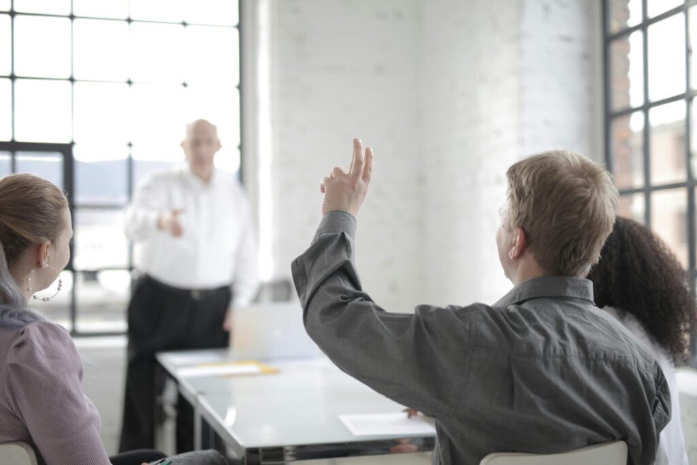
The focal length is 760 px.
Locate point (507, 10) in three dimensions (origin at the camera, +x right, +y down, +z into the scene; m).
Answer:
(0.89, -1.24, 4.27)

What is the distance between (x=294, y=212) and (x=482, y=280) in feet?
4.43

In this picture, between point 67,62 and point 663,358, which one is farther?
point 67,62

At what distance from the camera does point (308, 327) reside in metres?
1.42

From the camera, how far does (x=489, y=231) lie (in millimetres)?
4527

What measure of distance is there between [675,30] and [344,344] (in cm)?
292

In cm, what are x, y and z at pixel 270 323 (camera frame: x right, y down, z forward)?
(-36, 42, 348)

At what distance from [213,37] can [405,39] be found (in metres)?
1.36

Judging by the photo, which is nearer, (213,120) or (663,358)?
(663,358)

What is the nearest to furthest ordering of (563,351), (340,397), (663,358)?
(563,351)
(663,358)
(340,397)

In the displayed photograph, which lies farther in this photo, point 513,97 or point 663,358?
point 513,97

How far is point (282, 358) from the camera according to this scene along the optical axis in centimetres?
352

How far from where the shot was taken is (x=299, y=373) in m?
3.09

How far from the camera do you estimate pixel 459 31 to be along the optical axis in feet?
16.0

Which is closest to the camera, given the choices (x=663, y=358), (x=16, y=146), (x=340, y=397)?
(x=663, y=358)

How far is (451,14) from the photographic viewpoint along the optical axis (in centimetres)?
500

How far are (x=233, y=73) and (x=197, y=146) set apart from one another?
1460mm

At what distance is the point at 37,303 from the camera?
196 inches

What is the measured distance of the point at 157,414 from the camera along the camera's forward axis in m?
4.11

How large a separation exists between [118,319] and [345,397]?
314cm

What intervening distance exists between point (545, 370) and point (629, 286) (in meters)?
0.80

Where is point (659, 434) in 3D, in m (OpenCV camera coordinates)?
(0.61, 0.40, 1.51)

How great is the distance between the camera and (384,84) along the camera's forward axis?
537cm
